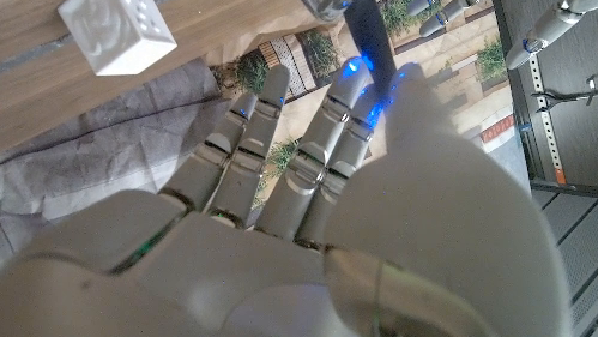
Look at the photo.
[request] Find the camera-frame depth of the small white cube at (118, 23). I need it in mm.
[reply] 199
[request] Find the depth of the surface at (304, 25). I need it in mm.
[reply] 584
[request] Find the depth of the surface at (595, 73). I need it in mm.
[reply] 1408
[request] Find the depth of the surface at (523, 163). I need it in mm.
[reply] 874
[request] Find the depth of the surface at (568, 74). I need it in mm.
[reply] 1485
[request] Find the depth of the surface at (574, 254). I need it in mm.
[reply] 1458
